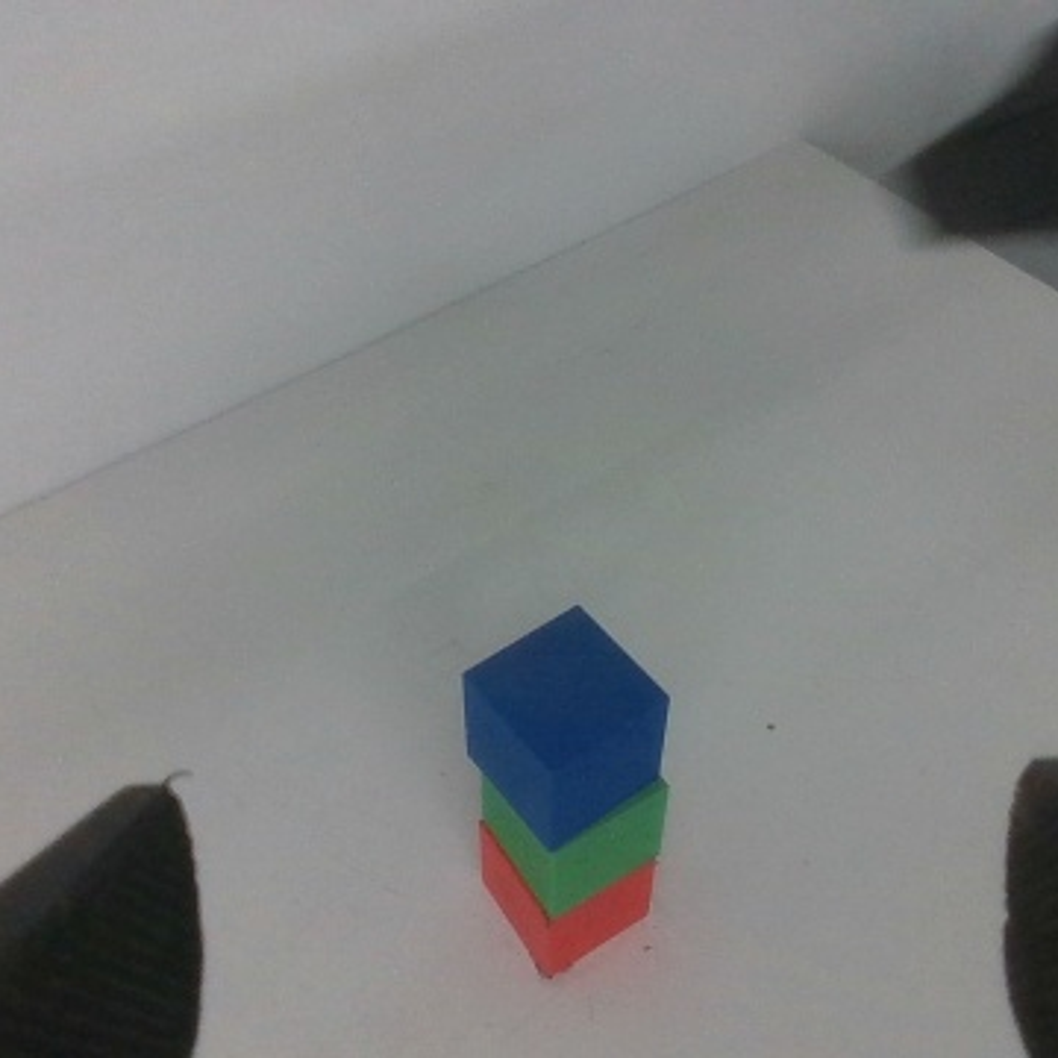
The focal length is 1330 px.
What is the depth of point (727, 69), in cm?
84.0
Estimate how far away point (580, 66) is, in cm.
76.3
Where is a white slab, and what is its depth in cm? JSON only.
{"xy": [947, 545], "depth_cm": 66.6}
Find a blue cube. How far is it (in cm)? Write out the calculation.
Position in the image: (568, 709)
Edge pixels: (506, 648), (625, 797)
Apparent size = √((625 − 506)² + (797 − 648)²) = 191 px
Physical size ≈ 6.5 cm
Distance from the camera = focal length × physical size ÷ apparent size = 1330 × 6.5 ÷ 191 = 45.3 cm
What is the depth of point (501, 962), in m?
0.533
